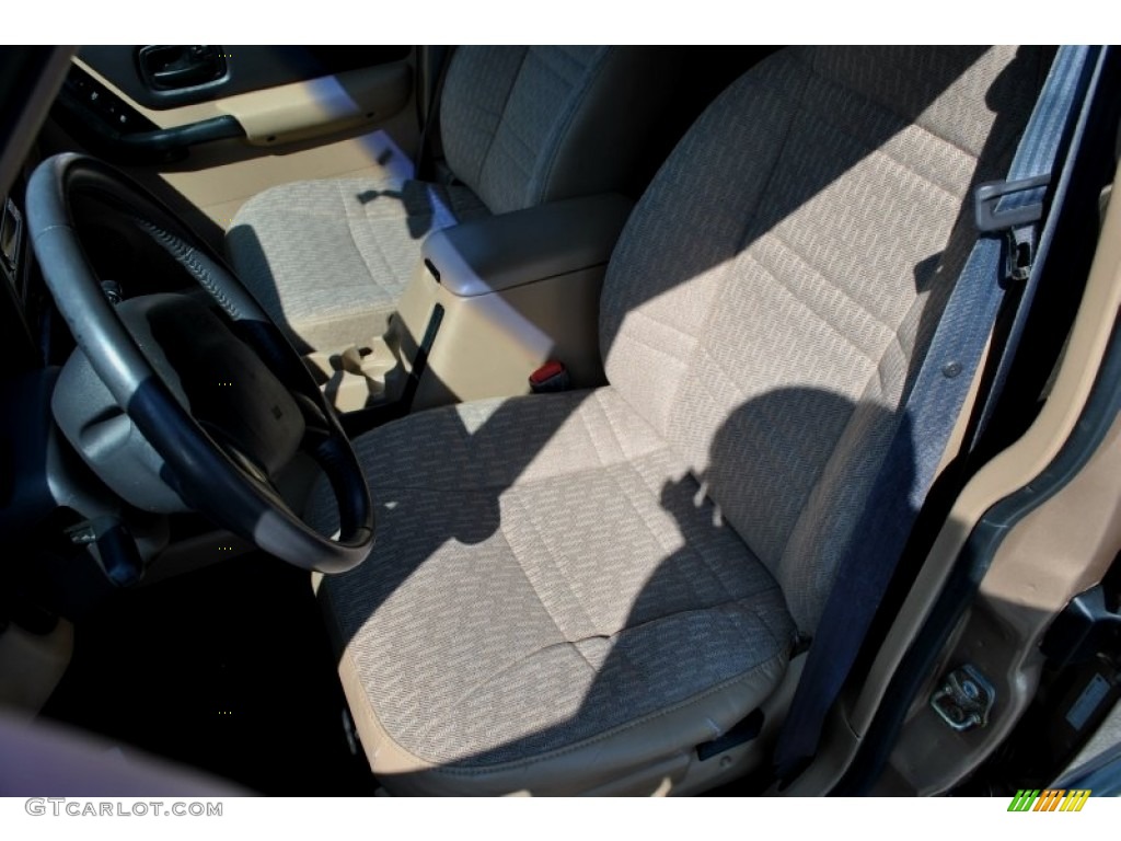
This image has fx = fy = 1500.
(1) Is the separation between the console armrest lid and the camera under 2.3ft? True or false?
Solution: false
(2) How far into the scene is the seat cushion near x=544, y=600, counting from the camera? Measure in feet.
Solution: roughly 4.7ft
(3) Please tell me the depth of the black leather steering wheel cover as seen from the camera. Measure in feet.
Solution: roughly 3.7ft
